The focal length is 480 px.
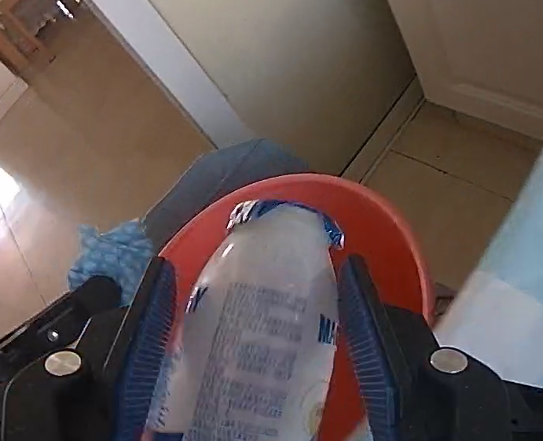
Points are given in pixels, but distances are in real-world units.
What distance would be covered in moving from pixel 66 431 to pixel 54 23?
2.88 meters

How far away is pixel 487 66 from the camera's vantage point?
623 mm

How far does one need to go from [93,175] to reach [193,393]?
58.25 inches

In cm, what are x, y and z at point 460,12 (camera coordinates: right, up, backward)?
(25.4, 26.8, -56.5)

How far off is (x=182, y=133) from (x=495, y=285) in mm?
1248

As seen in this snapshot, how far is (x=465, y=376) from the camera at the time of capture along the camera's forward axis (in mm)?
76

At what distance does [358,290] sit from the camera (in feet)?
0.35

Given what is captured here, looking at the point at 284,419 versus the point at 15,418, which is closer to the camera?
the point at 15,418

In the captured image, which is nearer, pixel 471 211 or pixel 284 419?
pixel 284 419

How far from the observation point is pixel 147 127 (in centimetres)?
143.8

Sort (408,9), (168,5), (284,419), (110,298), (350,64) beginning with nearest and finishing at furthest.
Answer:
(284,419), (110,298), (168,5), (408,9), (350,64)

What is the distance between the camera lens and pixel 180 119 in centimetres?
136.6

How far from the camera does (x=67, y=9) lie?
2394 mm

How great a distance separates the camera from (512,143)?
792mm

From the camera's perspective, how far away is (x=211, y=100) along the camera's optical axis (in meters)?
0.61

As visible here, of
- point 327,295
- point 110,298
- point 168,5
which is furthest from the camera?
point 168,5

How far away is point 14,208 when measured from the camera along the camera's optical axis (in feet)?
5.35

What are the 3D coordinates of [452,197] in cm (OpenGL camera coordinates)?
(32.2, 3.4, -82.2)

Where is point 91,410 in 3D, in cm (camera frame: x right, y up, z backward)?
(-3.0, -3.3, -7.3)

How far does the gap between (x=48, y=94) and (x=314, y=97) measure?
1688 mm

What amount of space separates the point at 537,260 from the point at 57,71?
7.714 ft

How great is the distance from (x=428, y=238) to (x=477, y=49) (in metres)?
0.34

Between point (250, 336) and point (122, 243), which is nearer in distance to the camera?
point (250, 336)
